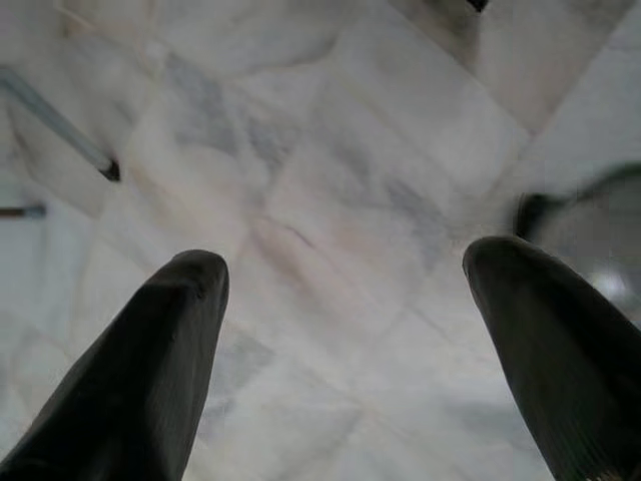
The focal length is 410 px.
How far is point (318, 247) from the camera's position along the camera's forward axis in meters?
0.629

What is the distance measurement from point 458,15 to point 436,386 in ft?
1.740

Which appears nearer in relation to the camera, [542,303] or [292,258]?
[542,303]

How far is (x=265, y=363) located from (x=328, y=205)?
0.305m

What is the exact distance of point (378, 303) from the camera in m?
0.625

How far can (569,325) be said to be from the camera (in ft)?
0.215

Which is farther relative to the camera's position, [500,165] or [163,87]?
[163,87]

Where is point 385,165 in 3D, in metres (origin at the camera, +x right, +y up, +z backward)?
(0.087, 0.106, -0.585)

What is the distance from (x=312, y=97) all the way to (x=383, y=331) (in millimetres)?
367

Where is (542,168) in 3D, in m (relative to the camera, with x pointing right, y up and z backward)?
(0.289, 0.094, -0.539)

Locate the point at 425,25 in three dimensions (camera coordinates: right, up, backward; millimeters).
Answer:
(134, 285, -541)

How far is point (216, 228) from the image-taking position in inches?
26.67

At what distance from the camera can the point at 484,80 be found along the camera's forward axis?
537 mm

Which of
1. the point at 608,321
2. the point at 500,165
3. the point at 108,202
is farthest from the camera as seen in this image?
the point at 108,202

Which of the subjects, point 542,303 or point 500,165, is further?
point 500,165

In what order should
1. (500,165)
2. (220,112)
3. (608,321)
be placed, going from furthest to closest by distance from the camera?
(220,112)
(500,165)
(608,321)

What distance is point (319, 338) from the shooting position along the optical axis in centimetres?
67.1

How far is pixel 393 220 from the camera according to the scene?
0.596 metres

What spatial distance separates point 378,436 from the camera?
674 millimetres

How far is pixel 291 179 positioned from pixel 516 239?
1.778 feet

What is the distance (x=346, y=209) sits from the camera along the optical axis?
609mm

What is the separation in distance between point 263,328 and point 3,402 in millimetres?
651

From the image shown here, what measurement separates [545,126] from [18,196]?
0.936 m
